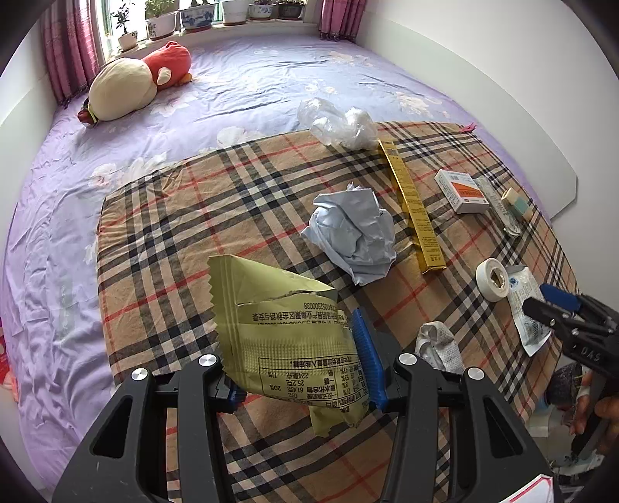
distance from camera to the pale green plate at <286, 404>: pale green plate not found
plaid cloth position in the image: <217, 201>
